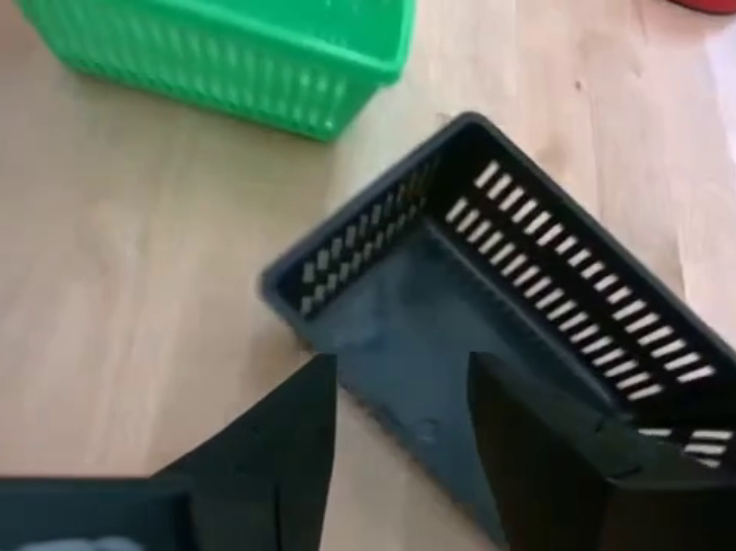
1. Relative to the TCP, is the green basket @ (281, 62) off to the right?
No
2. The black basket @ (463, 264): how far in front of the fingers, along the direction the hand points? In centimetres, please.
Roughly 11.5 centimetres ahead of the tips.
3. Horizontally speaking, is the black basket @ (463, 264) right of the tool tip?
Yes
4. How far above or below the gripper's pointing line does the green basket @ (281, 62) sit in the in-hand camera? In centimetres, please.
Just 6.6 centimetres up.
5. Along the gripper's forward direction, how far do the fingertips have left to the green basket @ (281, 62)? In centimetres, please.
Roughly 9.9 centimetres ahead of the tips.
